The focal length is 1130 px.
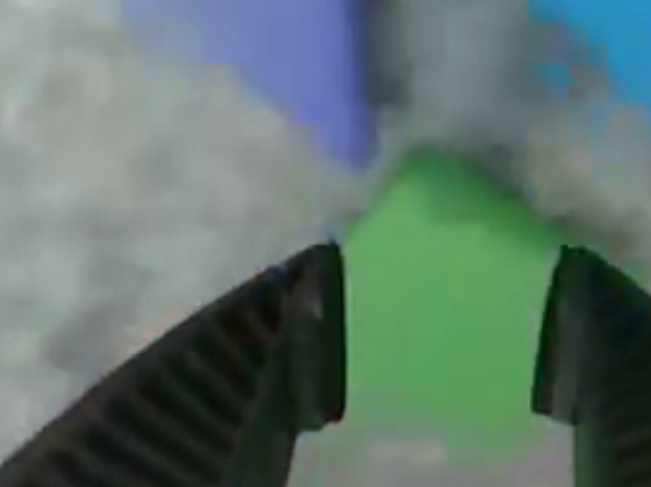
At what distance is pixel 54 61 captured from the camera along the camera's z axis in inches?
5.52

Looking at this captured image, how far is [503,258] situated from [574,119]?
19 mm

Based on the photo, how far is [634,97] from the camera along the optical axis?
122 millimetres

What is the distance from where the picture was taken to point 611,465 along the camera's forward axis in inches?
3.72

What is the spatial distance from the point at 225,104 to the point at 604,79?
46mm

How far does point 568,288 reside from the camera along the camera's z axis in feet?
0.389

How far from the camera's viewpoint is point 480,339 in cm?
14.5

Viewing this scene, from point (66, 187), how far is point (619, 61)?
0.074 m

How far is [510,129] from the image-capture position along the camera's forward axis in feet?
0.448

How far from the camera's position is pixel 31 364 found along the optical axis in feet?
0.566

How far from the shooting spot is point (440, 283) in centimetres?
14.0

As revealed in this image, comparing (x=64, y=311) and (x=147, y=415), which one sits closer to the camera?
(x=147, y=415)

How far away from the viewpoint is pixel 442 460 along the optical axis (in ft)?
0.568

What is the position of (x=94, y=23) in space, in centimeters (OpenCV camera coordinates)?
(-2.7, -2.6, 13.6)

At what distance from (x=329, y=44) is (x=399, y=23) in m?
0.011

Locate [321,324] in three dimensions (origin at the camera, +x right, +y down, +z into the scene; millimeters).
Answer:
(0, 8, 118)

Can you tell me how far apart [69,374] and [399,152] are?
6.3cm

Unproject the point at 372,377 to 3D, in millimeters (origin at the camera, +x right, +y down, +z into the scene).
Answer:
(6, 17, 153)
